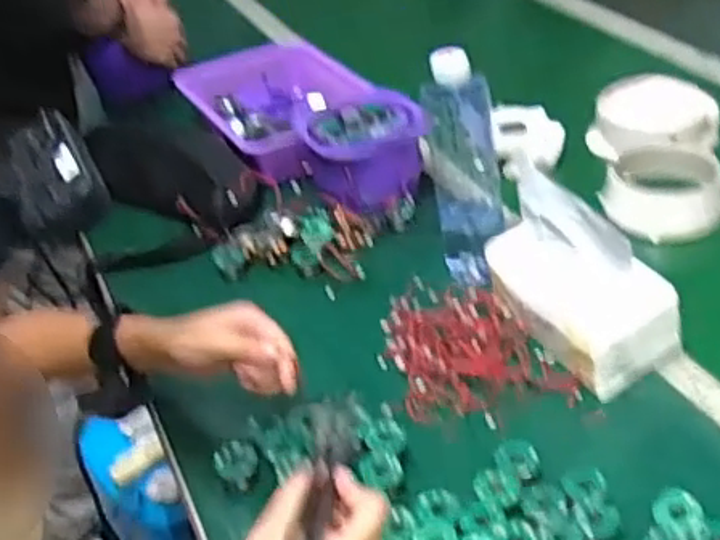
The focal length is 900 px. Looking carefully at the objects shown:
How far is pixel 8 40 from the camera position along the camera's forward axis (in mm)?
1245

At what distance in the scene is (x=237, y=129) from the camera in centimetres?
117.9

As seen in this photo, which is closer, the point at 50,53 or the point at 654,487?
the point at 654,487

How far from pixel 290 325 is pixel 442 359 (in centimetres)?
15.3

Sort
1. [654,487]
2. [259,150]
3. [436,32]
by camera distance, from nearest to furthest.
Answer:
[654,487]
[259,150]
[436,32]

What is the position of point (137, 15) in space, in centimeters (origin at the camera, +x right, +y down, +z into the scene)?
(-32.3, -37.0, 132.0)

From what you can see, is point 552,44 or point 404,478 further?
point 552,44

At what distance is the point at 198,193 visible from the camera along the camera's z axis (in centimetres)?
101.2

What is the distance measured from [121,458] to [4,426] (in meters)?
0.41

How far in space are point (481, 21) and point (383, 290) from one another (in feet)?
4.91

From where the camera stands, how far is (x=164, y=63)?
1.36m

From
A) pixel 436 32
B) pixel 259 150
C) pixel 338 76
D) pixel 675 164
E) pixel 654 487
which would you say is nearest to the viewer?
pixel 654 487

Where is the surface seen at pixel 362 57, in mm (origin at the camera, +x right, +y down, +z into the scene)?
(6, -526, 2215)

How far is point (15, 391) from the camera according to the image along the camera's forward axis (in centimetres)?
154.3

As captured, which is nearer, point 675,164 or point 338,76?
point 675,164

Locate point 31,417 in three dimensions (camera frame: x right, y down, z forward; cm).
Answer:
(-56.7, 25.4, 158.2)

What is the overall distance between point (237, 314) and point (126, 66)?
80.5 cm

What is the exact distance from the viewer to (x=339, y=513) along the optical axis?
1.815ft

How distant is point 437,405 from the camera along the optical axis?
2.502 ft

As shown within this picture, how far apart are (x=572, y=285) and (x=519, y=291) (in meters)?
0.07

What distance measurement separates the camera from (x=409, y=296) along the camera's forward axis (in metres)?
0.88

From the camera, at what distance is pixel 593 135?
44.04 inches

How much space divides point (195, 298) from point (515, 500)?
1.414 feet
